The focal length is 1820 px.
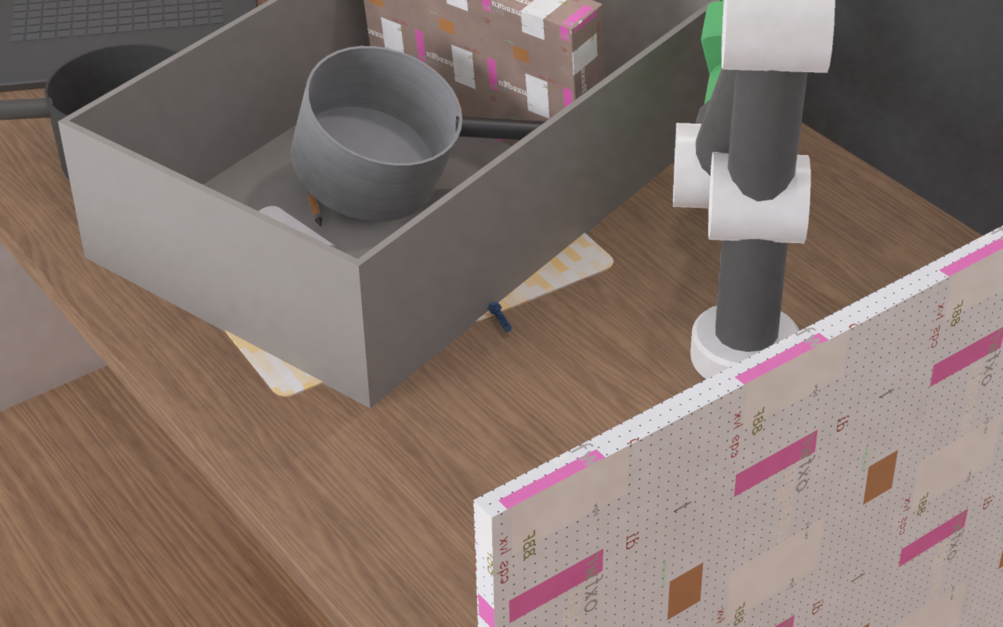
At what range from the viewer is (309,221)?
1970mm

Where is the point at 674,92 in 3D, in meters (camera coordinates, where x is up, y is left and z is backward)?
(0.241, -0.188, -1.990)

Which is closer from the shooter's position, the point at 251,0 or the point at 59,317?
the point at 251,0

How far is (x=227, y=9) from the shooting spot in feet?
7.604

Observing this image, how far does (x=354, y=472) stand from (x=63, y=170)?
606 mm

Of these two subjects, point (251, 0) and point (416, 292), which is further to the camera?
point (251, 0)

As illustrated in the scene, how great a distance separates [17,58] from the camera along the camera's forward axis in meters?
2.230

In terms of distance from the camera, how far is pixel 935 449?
149.4cm

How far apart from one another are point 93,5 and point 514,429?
37.78 inches

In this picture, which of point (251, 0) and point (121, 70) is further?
point (251, 0)

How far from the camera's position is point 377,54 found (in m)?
1.984

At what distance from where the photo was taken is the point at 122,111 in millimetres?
1882

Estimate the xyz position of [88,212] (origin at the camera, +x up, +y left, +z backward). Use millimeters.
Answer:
(104, 425, -1878)

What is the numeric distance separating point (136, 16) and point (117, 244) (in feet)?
1.735

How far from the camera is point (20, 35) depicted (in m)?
2.271

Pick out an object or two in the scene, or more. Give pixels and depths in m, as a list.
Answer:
- box [499,50]: 1.995 m

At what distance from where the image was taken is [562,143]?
1.838m

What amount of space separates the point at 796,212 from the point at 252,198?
2.160 ft
